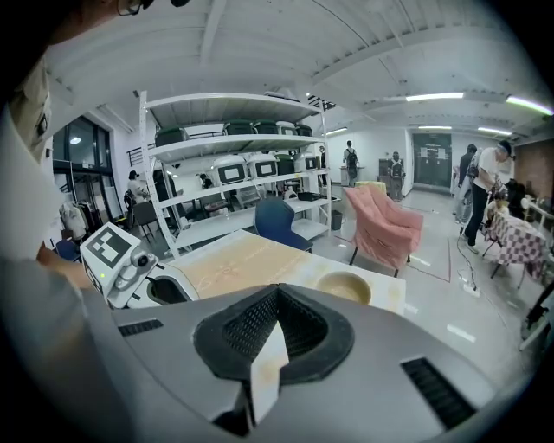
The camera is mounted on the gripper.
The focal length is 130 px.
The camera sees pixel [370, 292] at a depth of 0.22 m.
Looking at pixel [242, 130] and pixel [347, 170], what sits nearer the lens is pixel [242, 130].
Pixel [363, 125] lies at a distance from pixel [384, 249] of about 5.14 m.
